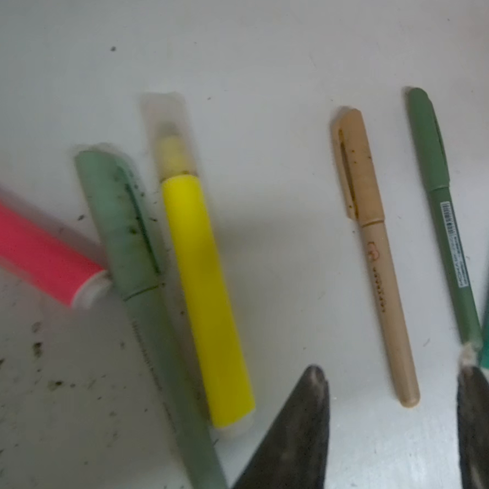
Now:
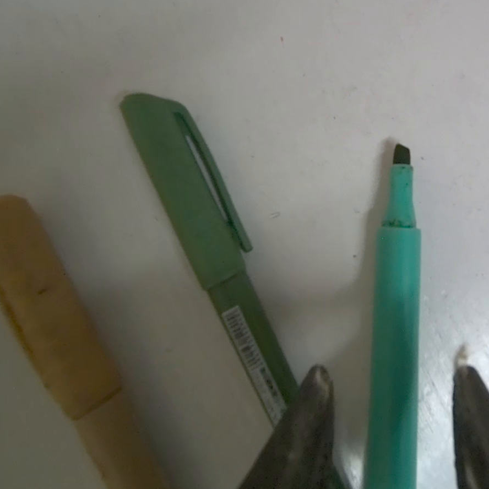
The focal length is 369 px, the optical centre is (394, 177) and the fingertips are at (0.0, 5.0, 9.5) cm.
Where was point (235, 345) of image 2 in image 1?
[443, 221]
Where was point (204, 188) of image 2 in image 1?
[438, 142]
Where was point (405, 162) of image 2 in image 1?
out of view
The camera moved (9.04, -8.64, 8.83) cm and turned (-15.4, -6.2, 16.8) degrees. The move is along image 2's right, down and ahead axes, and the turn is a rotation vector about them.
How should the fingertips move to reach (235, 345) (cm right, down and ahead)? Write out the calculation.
Match in image 1: (443, 221)
Lens distortion: small
Without the rotation = (443, 221) rotated by (15.4, 6.2, -16.8) degrees = (481, 100)
Shift in x = 481 − 235 = 246 px
Pixels from centre = 481 − 394 = 87 px
Depth = (focal length × move right − pixels from centre × move ahead) / shift = (369 × 9.04 − 87 × 8.83) / 246 = (3335.76 − 768.21) / 246 = 2567.55 / 246 = 10.4 cm
Right of the camera ≈ -4.5 cm
Down from the camera ≈ 4.4 cm
From the fingertips = (right, down, depth) − fingertips = (-4.5, 4.4, 10.4) − (0.0, 5.0, 9.5) = (-4.5, -0.6, 0.9) cm
Between the fingers? maybe
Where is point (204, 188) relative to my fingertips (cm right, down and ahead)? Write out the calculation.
Match in image 1: (438, 142)
Lens distortion: small
Without the rotation = (438, 142) rotated by (15.4, 6.2, -16.8) degrees = (455, 18)
Shift in x = 455 − 204 = 251 px
Pixels from centre = 455 − 394 = 61 px
Depth = (focal length × move right − pixels from centre × move ahead) / shift = (369 × 9.04 − 61 × 8.83) / 251 = (3335.76 − 538.63) / 251 = 2797.13 / 251 = 11.1 cm
Right of the camera = (x − centre x) × depth / focal length = (204 − 394) × 11.1 / 369 = -5.7 cm
Down from the camera = (y − centre y) × depth / focal length = (188 − 177) × 11.1 / 369 = 0.3 cm
From the fingertips = (right, down, depth) − fingertips = (-5.7, 0.3, 11.1) − (0.0, 5.0, 9.5) = (-5.7, -4.7, 1.6) cm
Between the fingers? no
